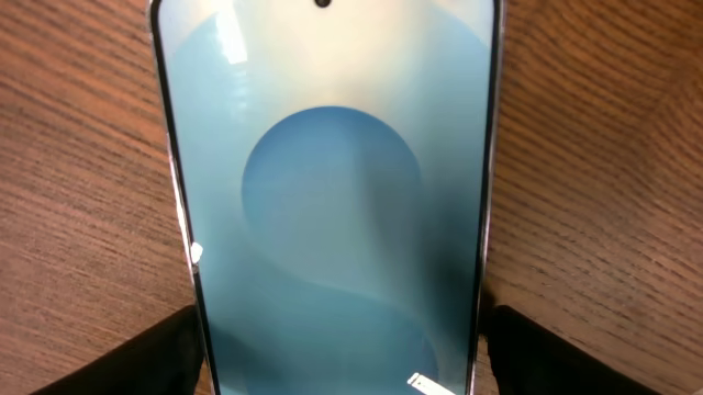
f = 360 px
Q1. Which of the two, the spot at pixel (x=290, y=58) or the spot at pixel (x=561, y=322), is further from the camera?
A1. The spot at pixel (x=561, y=322)

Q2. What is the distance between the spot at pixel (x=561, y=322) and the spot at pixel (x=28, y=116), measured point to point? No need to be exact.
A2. 15 cm

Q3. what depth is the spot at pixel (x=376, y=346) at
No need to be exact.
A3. 9 cm

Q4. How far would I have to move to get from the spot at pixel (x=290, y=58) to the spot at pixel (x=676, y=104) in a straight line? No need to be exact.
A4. 9 cm

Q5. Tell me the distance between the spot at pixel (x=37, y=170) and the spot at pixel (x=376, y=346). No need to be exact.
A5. 10 cm

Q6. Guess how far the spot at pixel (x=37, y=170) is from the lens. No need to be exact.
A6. 9 cm

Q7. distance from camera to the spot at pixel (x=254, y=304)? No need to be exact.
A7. 9 cm

